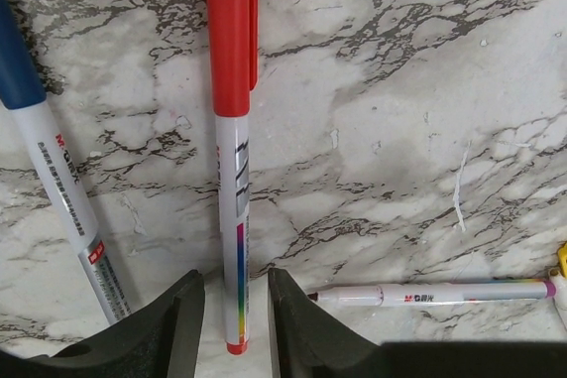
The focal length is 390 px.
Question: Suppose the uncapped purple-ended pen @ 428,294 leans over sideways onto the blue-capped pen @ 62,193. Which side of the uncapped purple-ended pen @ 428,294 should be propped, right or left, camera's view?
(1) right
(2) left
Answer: 2

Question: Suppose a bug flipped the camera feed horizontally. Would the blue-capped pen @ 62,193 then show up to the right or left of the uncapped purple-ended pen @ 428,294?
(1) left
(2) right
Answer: 2

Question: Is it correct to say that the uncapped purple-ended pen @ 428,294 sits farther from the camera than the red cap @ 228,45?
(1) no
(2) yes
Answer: 2

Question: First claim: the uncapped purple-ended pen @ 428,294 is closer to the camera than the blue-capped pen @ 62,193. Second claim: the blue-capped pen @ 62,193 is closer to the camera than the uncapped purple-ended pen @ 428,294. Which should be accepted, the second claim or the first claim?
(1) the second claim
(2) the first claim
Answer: 1

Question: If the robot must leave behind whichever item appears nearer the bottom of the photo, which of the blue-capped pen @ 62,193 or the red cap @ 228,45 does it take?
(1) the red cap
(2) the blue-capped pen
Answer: 1

